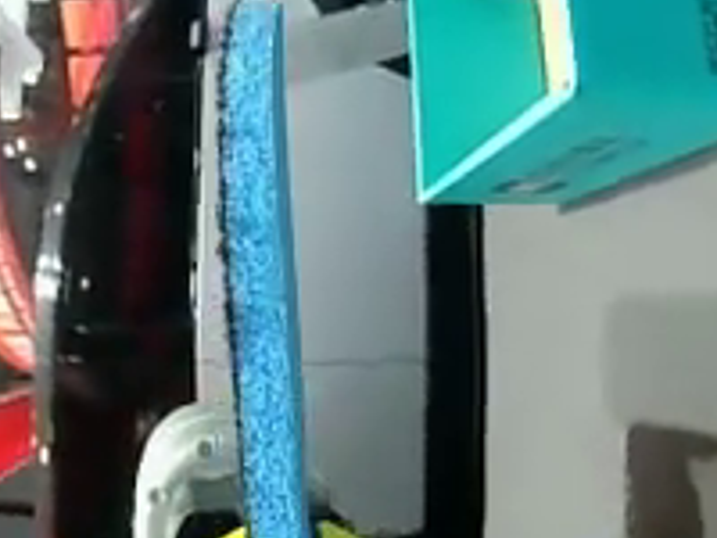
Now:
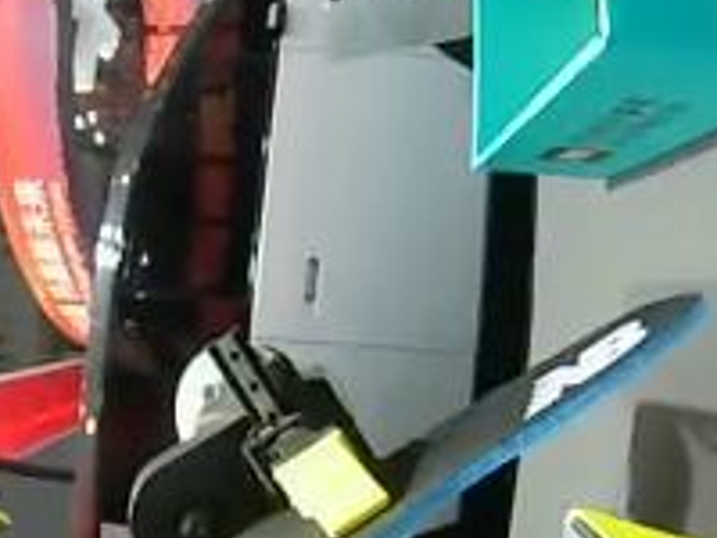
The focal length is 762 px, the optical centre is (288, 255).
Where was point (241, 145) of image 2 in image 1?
[172, 166]
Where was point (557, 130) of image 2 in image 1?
[513, 168]
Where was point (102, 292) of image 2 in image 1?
[44, 323]
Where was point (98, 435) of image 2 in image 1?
[53, 468]
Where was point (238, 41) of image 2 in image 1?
[163, 63]
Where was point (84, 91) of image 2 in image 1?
[11, 119]
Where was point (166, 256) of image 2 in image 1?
[106, 282]
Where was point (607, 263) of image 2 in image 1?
[571, 292]
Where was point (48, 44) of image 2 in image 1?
out of view
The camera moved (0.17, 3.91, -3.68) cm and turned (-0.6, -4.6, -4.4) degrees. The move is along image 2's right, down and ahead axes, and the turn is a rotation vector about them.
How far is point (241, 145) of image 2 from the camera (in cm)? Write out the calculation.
Same point in image 1: (172, 166)
Lens distortion: small
Corrected for the turn = (172, 166) rotated by (0.6, 4.6, 4.4) degrees = (241, 152)
Shift in y = 152 - 145 = 7 px, too small to triangulate
Depth ≈ 276.7 cm
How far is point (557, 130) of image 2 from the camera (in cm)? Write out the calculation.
Same point in image 1: (513, 168)
Lens distortion: too large to triangulate
Depth ≈ 53.0 cm
